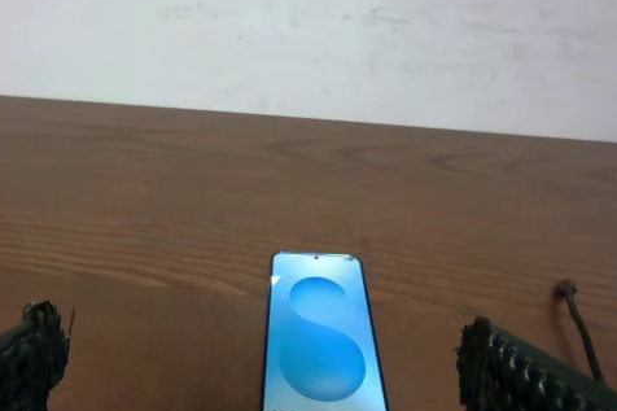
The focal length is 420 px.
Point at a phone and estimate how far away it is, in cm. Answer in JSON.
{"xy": [324, 389], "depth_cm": 25.2}
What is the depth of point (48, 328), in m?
0.096
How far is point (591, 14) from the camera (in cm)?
51.0
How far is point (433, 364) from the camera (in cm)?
27.8
